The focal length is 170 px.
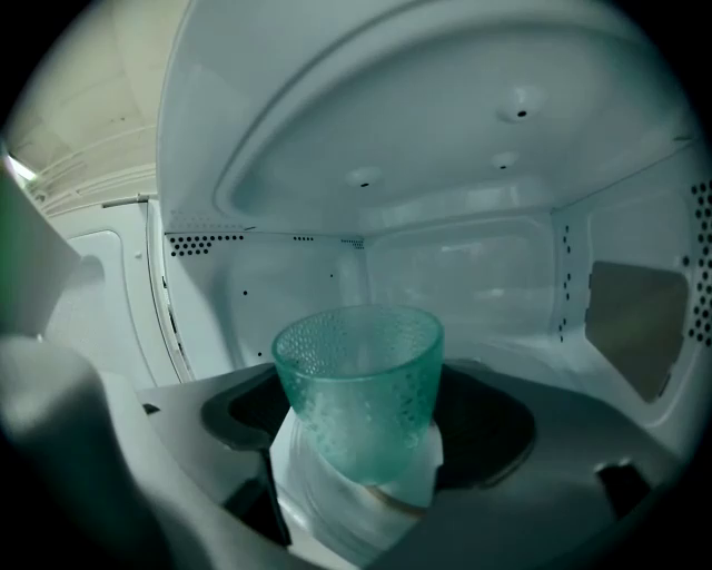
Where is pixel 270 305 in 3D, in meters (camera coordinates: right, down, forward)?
(-0.091, 0.024, 0.166)

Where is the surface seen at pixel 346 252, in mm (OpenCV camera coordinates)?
(-15, -48, 258)

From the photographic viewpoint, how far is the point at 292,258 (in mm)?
182

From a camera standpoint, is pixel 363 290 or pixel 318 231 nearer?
pixel 318 231

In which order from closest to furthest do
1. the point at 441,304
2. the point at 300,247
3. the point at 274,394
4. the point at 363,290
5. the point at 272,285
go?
the point at 274,394 < the point at 272,285 < the point at 300,247 < the point at 441,304 < the point at 363,290

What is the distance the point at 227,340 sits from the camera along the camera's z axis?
0.116m

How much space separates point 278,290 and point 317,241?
0.078 m

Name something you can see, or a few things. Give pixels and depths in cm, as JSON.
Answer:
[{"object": "cup", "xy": [358, 384], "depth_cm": 4.8}]

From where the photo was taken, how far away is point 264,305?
160 mm

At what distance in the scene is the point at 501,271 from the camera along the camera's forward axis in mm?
178

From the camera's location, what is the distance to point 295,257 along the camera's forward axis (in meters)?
0.186

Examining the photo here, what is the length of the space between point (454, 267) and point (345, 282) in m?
0.163

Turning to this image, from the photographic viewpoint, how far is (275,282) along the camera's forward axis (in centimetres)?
16.9

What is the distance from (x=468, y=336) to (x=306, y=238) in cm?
25.8

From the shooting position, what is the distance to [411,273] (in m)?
0.252

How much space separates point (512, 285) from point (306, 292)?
0.878ft

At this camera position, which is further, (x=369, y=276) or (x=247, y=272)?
(x=369, y=276)

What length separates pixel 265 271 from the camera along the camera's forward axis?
157mm
